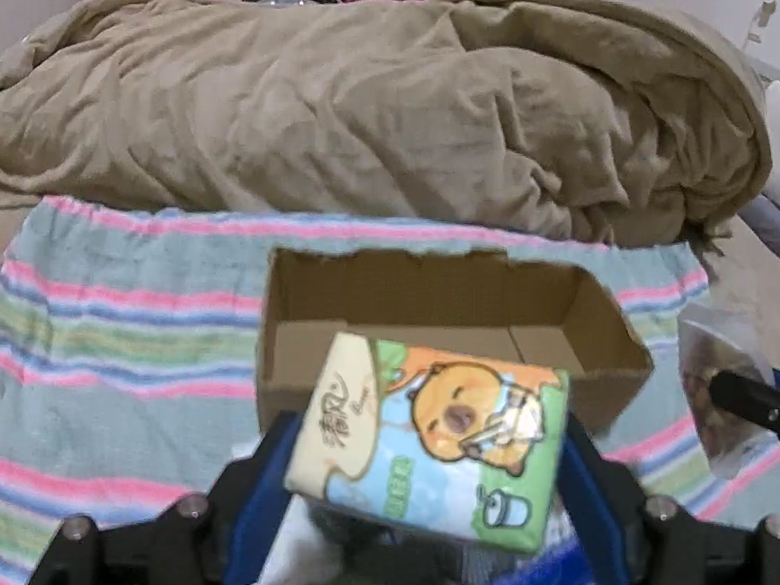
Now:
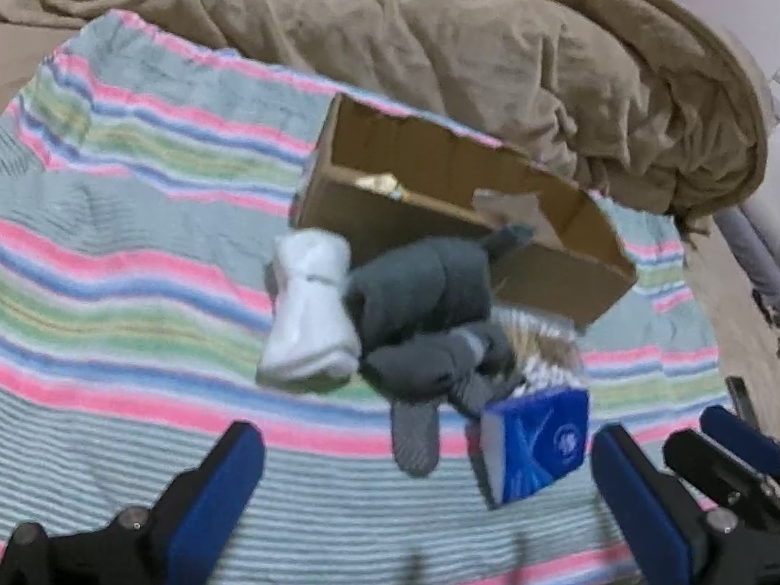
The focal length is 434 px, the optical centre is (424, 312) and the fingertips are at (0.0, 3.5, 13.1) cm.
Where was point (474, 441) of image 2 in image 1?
out of view
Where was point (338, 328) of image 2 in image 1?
[315, 543]
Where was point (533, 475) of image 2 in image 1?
out of view
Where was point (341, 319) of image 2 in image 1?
[317, 533]
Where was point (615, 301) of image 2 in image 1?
[632, 397]
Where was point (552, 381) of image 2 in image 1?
[558, 537]
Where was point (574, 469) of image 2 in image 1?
out of view
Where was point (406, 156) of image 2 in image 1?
[368, 293]
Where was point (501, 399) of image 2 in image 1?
[502, 573]
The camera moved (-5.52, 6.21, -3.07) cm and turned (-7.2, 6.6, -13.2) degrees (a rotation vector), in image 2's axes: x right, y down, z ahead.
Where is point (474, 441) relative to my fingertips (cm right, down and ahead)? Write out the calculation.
In image 1: out of view, so can't triangulate
Depth ≈ 24.1 cm
Right of the camera ≈ 2.9 cm
Down from the camera ≈ 7.4 cm
Offset = (right, down, depth) − fingertips = (2.9, 7.4, 24.1) − (0.0, 3.5, 13.1) = (2.9, 3.9, 11.0) cm
Would closing now pinch that exact spot? no
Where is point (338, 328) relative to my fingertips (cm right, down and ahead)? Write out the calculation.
In image 1: (315, 543)
Lens distortion: too large to triangulate
Depth ≈ 21.1 cm
Right of the camera = (x − centre x) × depth / focal length = (338 − 424) × 21.1 / 434 = -4.2 cm
Down from the camera = (y − centre y) × depth / focal length = (328 − 312) × 21.1 / 434 = 0.8 cm
Offset = (right, down, depth) − fingertips = (-4.2, 0.8, 21.1) − (0.0, 3.5, 13.1) = (-4.2, -2.7, 8.0) cm
Would closing now pinch that exact spot? no
